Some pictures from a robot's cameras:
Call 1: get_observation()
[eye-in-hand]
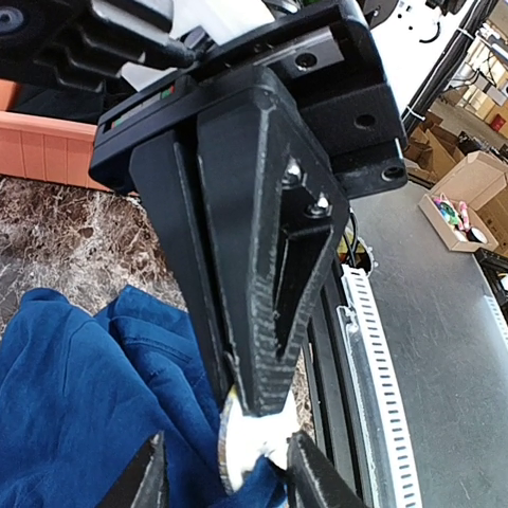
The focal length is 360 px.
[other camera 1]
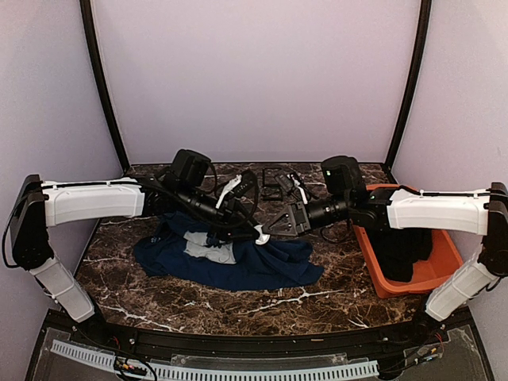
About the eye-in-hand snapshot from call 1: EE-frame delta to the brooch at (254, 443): Right: 0.7 cm, up: 0.8 cm and back: 0.4 cm.
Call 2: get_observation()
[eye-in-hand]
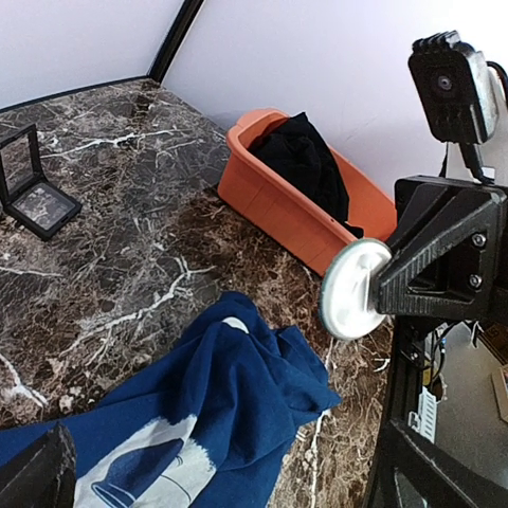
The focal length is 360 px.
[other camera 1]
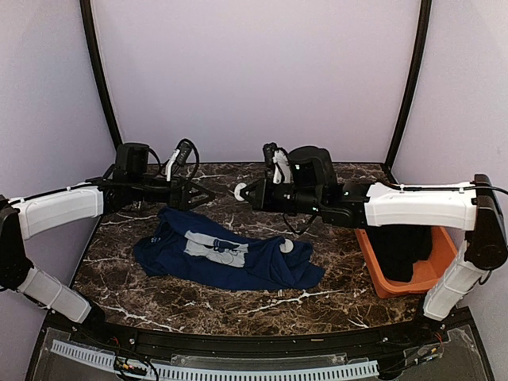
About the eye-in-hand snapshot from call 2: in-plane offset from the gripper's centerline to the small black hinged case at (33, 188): Left: 22.9 cm and up: 0.2 cm.
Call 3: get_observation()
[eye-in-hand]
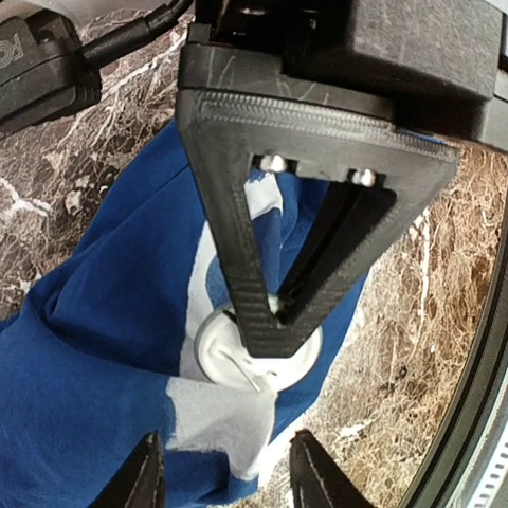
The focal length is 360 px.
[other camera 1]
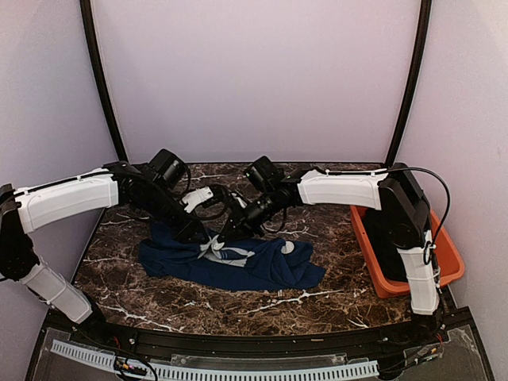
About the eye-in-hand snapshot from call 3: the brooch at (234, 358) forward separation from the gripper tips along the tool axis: 2.7 cm.
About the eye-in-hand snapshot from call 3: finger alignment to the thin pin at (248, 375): Right: 0.7 cm and up: 0.3 cm.
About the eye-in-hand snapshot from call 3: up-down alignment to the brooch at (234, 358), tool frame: Up: 1.1 cm.
